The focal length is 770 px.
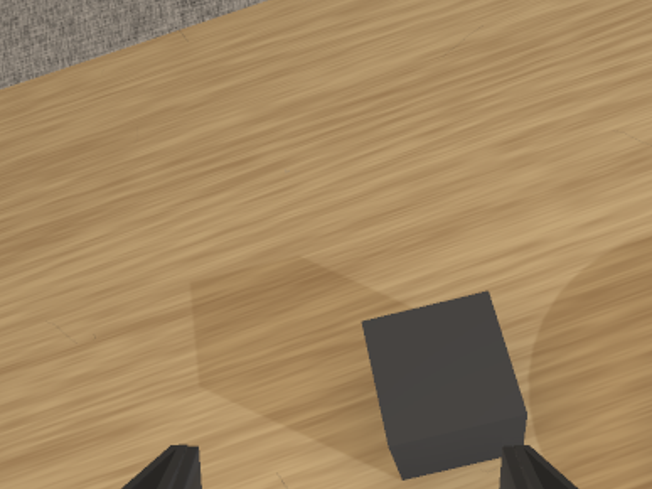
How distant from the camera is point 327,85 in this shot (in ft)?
1.224

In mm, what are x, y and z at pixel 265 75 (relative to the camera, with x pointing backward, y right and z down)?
(-384, -30, -84)

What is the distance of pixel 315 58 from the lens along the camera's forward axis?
384mm

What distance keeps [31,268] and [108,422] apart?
0.088 metres

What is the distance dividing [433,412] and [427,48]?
0.202 metres

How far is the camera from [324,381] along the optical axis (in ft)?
0.970

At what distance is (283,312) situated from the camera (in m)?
0.314

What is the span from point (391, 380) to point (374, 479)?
5.0cm

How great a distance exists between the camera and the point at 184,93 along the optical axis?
38.8cm

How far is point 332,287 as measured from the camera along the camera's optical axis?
31.6 centimetres

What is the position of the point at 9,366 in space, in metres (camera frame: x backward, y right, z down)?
(-0.326, -0.133, 0.051)

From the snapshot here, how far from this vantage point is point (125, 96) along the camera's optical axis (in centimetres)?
39.4

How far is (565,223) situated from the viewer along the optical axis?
311mm

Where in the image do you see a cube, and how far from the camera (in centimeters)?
(445, 385), 24.0 centimeters

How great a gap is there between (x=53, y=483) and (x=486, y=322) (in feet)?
0.580
